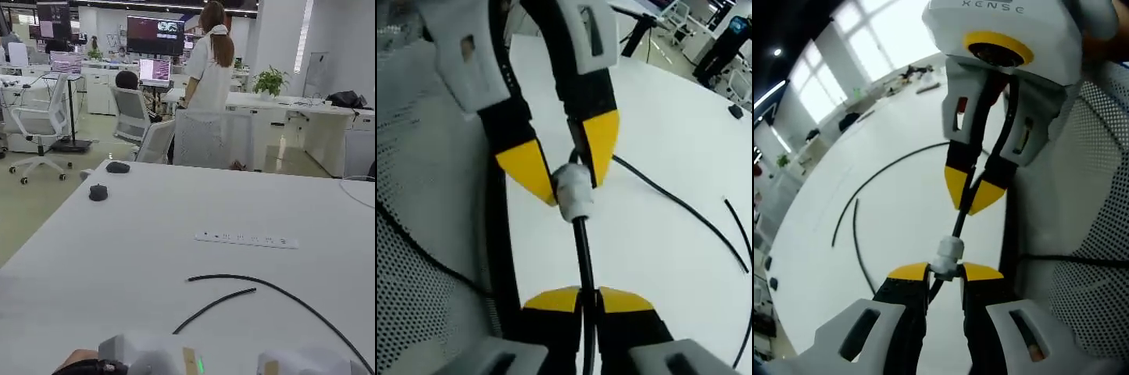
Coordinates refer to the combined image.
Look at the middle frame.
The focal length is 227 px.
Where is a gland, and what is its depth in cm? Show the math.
Position in the image: (572, 191)
Edges: (555, 194), (591, 188)
Size in the image = sqrt((591 - 555)^2 + (194 - 188)^2) = 36 px
Actual size ≈ 1.9 cm
Depth = focal length * actual size / size in the image = 227 * 1.9 / 36 = 12.0 cm
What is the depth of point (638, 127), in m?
0.39
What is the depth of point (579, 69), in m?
0.09
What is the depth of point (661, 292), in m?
0.25
